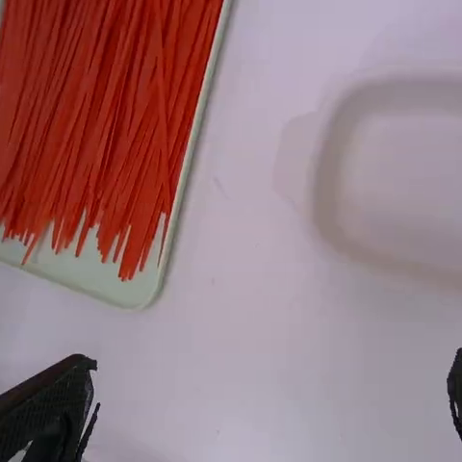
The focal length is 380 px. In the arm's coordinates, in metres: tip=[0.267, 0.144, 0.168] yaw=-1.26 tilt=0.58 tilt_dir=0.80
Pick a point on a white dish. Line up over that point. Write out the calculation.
White dish: pixel (444, 182)
Spot straight below the gripper: (353, 294)
Offset right in the image ~ 0.066 m
Offset up in the image ~ 0.082 m
Image right, in the arm's axes = (cos(yaw), sin(yaw)) = (cos(-1.26), sin(-1.26)) = (0.306, -0.952)
Image up, in the arm's axes = (-sin(yaw), cos(yaw)) = (0.952, 0.306)
Move = offset right * image right + offset up * image up = 0.066 * (0.306, -0.952) + 0.082 * (0.952, 0.306) = (0.098, -0.038) m
Target = tip + move = (0.267, 0.144) + (0.098, -0.038) = (0.365, 0.106) m
Distance to move = sqrt(0.098**2 + (-0.038)**2) = 0.105 m
Lined up before moving (within 0.02 m)? 0.105 >= 0.02, so no
